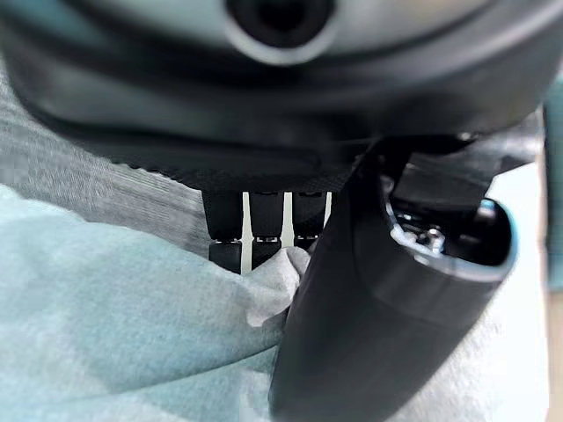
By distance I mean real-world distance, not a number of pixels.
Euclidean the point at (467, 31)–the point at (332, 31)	2.2 cm
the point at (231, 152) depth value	6.3 cm
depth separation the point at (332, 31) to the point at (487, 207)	2.5 cm
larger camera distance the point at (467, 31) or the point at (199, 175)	The point at (199, 175)
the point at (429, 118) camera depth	5.3 cm
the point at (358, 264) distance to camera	7.0 cm
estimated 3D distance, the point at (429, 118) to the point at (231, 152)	4.3 cm
